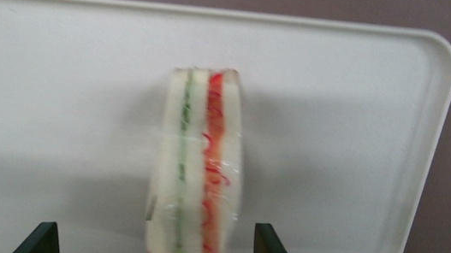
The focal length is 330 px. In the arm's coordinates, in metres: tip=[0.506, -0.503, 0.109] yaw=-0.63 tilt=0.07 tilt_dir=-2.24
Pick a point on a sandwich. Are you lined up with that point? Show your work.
Sandwich: at (198, 195)
Spot straight below the gripper: (162, 202)
Gap right in the picture ≈ 0.021 m
Gap up in the picture ≈ 0.005 m
Picture right, in the arm's axes = (cos(yaw), sin(yaw)) = (cos(-0.63), sin(-0.63)) = (0.808, -0.589)
Picture up, in the arm's axes = (-sin(yaw), cos(yaw)) = (0.589, 0.808)
Move = gap right × picture right + gap up × picture up = 0.021 × (0.808, -0.589) + 0.005 × (0.589, 0.808) = (0.020, -0.008) m
Target = tip + move = (0.506, -0.503) + (0.020, -0.008) = (0.526, -0.511) m
Distance to move = √(0.020² + (-0.008)²) = 0.022 m
Lined up (within 0.02 m)? 0.022 ≥ 0.02, so no
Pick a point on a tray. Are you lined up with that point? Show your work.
Tray: at (36, 99)
Spot straight below the gripper: (162, 202)
Gap right in the picture ≈ -0.099 m
Gap up in the picture ≈ 0.048 m
Picture right, in the arm's axes = (cos(yaw), sin(yaw)) = (cos(-0.63), sin(-0.63)) = (0.808, -0.589)
Picture up, in the arm's axes = (-sin(yaw), cos(yaw)) = (0.589, 0.808)
Move = gap right × picture right + gap up × picture up = -0.099 × (0.808, -0.589) + 0.048 × (0.589, 0.808) = (-0.052, 0.097) m
Target = tip + move = (0.506, -0.503) + (-0.052, 0.097) = (0.454, -0.406) m
Distance to move = √((-0.052)² + 0.097²) = 0.110 m
Lined up (within 0.02 m)? 0.110 ≥ 0.02, so no
